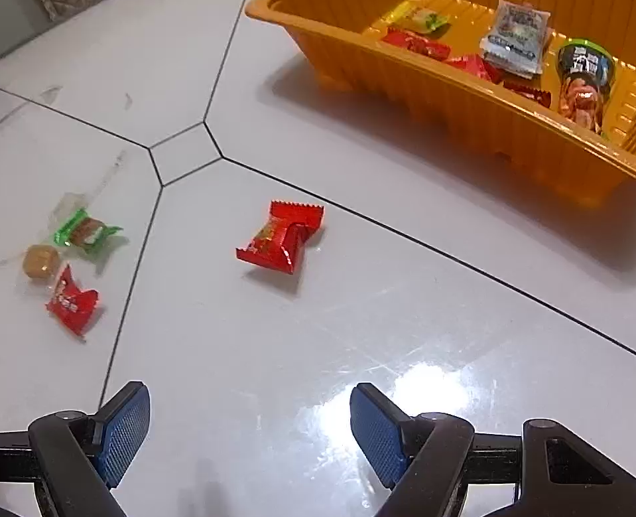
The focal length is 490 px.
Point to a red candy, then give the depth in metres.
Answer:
(71, 304), 0.257 metres

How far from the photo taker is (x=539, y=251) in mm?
250

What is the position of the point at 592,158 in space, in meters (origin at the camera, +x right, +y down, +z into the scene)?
(0.140, -0.050, 0.219)

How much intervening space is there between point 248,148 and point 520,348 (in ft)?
0.69

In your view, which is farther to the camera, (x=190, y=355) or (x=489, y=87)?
(x=190, y=355)

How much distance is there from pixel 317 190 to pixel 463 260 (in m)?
0.10

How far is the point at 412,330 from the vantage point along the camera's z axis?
23.9 cm

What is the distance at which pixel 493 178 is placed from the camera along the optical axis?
28.0cm

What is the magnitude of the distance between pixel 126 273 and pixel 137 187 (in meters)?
0.07

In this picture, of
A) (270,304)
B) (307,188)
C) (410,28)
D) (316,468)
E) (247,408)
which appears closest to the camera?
(316,468)

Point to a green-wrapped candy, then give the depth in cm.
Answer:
(87, 231), 28.6 cm

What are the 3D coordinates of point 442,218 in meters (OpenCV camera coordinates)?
(0.070, -0.022, 0.271)

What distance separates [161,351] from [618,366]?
238 mm

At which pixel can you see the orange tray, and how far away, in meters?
[462,120], 0.279 meters

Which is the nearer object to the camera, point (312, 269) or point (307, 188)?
point (312, 269)

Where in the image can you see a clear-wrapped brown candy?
(40, 261)

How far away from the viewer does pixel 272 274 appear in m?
0.27

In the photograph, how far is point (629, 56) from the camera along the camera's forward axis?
1.019 feet

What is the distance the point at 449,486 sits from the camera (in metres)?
0.07

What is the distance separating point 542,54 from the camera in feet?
1.02

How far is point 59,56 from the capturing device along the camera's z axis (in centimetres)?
46.7
